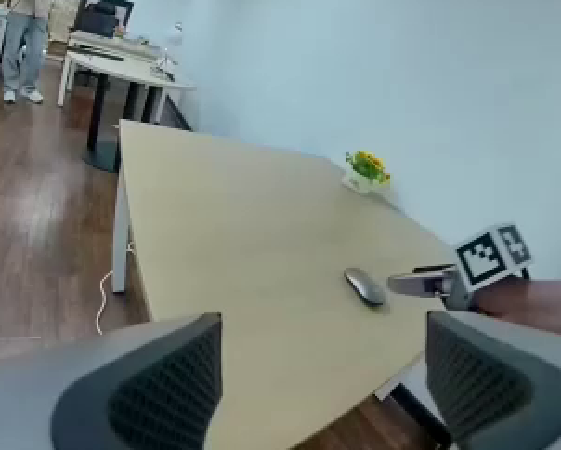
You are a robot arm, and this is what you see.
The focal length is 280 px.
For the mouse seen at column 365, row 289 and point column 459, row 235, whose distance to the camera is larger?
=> Point column 459, row 235 is further.
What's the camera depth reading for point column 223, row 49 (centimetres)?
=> Maybe 266.4 centimetres.
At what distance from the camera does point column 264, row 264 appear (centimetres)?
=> Maybe 53.9 centimetres.
